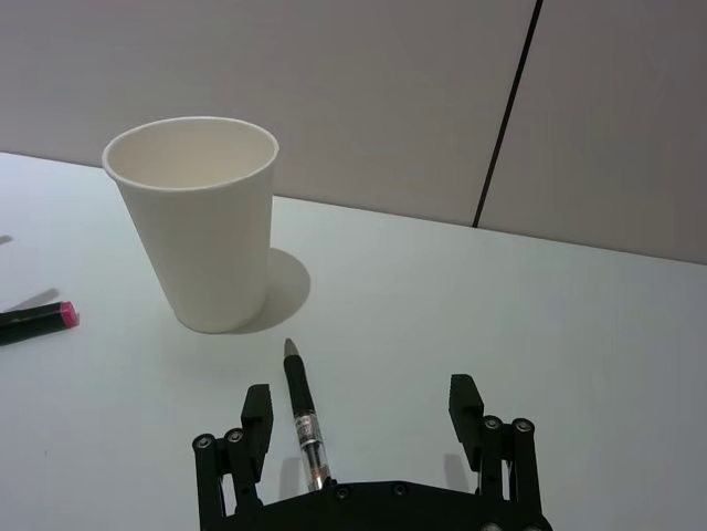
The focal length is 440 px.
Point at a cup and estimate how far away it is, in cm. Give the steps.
Location: (192, 176)
Edge pixels: (172, 118), (262, 305)
Span in the image = √((262 − 172)² + (305 − 118)²) = 208 px
Real span ≈ 13.2 cm
Distance from the camera = focal length × real span ÷ span in the image = 440 × 13.2 ÷ 208 = 27.9 cm
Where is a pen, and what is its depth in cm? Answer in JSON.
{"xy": [315, 464], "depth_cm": 21.6}
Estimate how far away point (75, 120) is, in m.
0.411
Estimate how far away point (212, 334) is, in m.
0.290
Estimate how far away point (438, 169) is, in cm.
37.3
